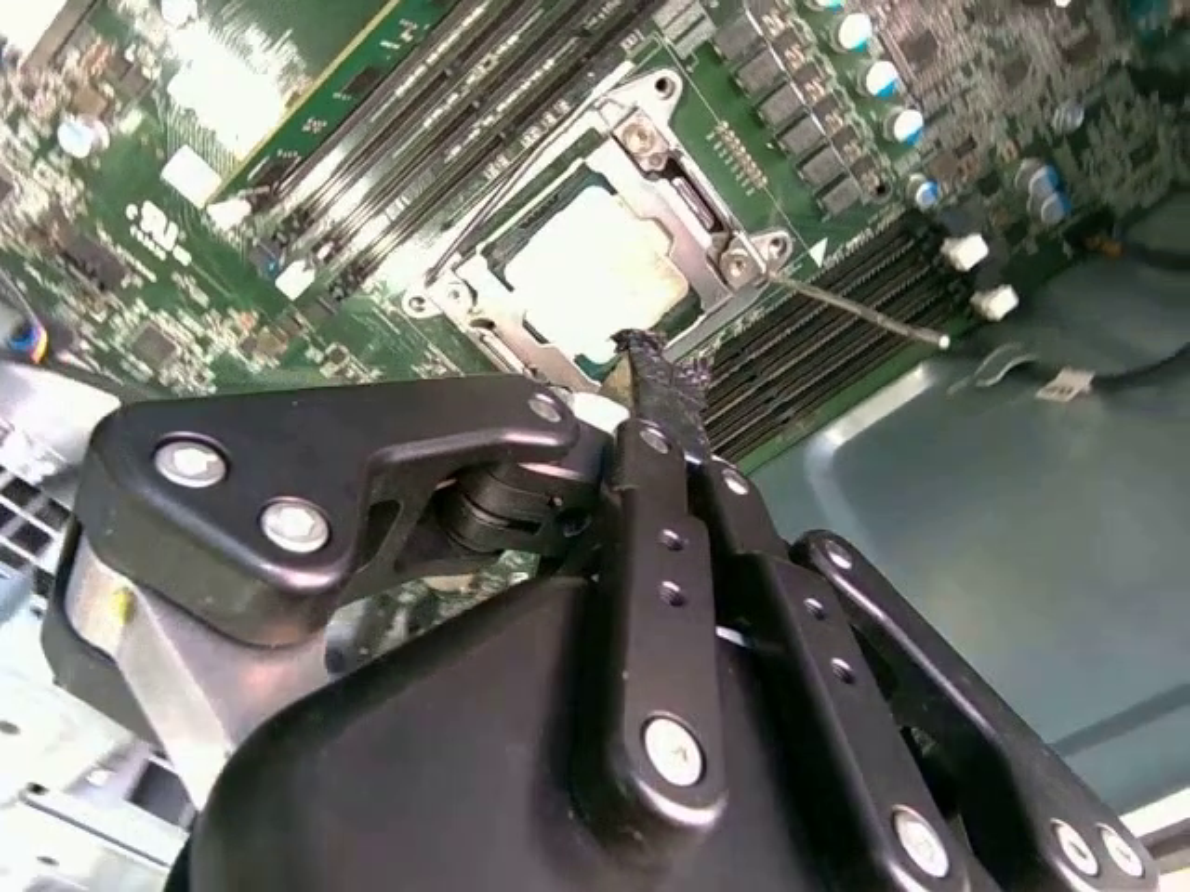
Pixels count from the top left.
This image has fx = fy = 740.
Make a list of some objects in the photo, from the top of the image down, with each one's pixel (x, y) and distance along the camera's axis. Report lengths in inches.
- blue silver capacitor: [852, 32], 7.2 in
- black memory slot: [601, 52], 7.4 in
- blue silver capacitor: [880, 77], 7.4 in
- black memory slot: [413, 91], 7.5 in
- blue silver capacitor: [906, 125], 7.6 in
- black memory slot: [411, 149], 7.8 in
- blue silver capacitor: [923, 192], 8.0 in
- green motherboard: [205, 196], 8.2 in
- black cable: [1151, 257], 7.7 in
- black cable: [1161, 372], 7.1 in

